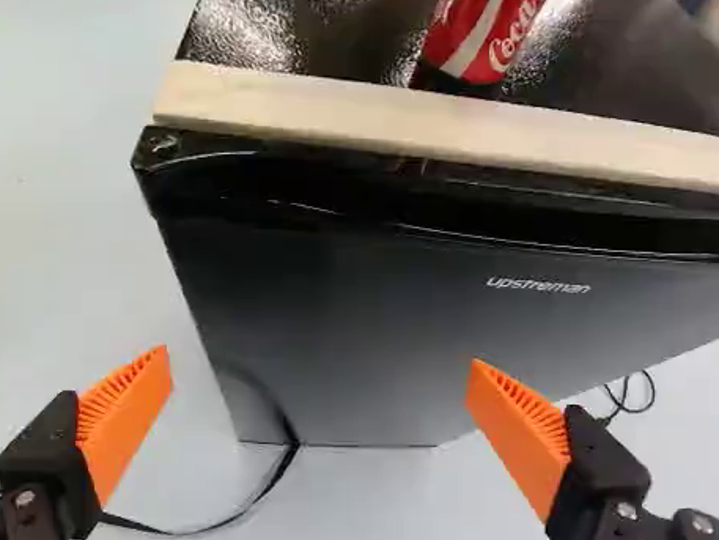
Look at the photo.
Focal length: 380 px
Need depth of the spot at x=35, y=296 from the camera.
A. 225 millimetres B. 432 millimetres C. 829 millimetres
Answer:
C
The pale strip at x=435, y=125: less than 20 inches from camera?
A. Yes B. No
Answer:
A
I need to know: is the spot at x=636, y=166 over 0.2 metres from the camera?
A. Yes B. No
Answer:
A
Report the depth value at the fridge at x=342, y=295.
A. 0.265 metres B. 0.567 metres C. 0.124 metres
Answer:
A
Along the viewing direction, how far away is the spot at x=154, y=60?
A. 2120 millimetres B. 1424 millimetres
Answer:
B
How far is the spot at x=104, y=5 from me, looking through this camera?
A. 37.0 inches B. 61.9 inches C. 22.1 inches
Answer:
B
